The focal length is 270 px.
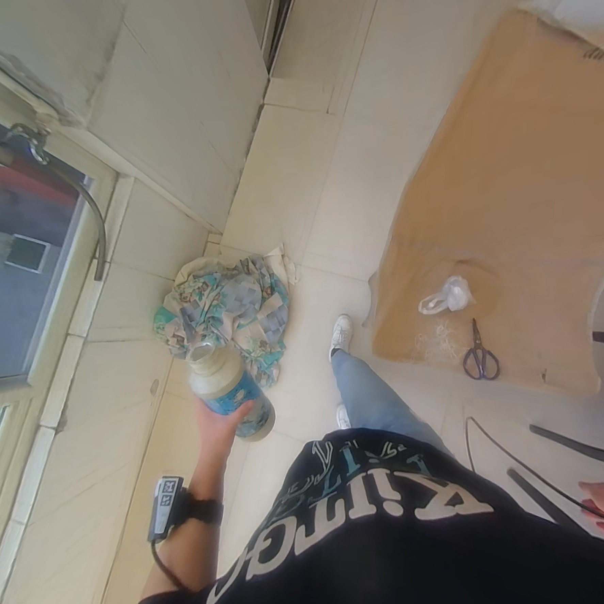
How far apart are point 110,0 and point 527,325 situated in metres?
1.440

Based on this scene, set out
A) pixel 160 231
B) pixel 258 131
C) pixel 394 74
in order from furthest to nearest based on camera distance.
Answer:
pixel 258 131 → pixel 394 74 → pixel 160 231

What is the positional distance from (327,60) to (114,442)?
6.791 ft

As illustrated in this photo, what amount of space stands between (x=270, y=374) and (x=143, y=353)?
555 mm

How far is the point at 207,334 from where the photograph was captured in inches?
45.51

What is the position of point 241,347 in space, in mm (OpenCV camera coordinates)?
(-263, 198, 1171)

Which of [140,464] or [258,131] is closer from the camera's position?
[140,464]

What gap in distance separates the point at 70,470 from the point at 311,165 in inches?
63.19

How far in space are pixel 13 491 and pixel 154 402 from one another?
499mm

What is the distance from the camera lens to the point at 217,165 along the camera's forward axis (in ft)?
3.988

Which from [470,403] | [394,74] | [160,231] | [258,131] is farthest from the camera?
[258,131]

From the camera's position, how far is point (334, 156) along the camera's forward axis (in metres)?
1.371

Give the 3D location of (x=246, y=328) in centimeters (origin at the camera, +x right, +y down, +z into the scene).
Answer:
(-24.0, 11.5, 115.3)

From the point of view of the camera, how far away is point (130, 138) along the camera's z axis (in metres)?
0.815

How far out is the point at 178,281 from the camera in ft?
4.030

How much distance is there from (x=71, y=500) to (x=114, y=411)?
0.298 meters

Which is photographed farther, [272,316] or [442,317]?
[272,316]

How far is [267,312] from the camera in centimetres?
118.6

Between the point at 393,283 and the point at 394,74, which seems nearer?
the point at 393,283

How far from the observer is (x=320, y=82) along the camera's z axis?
1382 millimetres

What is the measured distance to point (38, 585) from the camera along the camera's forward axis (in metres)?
0.873

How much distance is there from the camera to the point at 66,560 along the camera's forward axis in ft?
3.149

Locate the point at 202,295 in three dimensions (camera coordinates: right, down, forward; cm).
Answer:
(-41.8, -2.9, 112.6)
